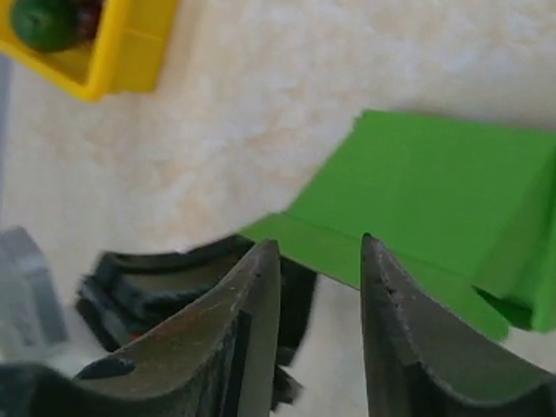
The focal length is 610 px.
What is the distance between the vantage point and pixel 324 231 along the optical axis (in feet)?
0.954

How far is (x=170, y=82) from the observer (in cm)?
50.2

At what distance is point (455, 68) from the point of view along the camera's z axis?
318 mm

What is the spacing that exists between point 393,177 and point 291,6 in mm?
177

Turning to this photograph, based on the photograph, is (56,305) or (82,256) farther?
(82,256)

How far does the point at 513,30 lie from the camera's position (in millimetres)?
294

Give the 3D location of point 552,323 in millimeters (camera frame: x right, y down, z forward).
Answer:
(117, 50, 252)

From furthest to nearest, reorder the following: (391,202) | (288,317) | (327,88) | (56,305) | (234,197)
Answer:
1. (234,197)
2. (327,88)
3. (288,317)
4. (391,202)
5. (56,305)

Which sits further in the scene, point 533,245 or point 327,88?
point 327,88

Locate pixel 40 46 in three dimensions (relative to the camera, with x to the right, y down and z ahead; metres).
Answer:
(-0.208, -0.143, 0.543)

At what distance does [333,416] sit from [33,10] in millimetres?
412

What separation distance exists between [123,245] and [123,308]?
0.287 m

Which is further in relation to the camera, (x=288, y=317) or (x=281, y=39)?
(x=281, y=39)

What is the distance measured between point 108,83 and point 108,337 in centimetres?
26.3

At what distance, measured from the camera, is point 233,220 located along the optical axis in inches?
17.52

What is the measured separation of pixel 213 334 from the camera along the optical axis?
0.088 meters

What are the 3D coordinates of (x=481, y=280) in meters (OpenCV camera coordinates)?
(0.076, 0.027, 0.222)

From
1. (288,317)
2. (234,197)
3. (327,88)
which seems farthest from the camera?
(234,197)

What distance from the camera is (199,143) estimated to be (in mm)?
474

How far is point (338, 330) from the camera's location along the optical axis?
1.230 feet

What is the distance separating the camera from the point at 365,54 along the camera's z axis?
362 mm

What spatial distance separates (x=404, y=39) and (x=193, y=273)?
17.9 centimetres

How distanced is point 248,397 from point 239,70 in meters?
0.374
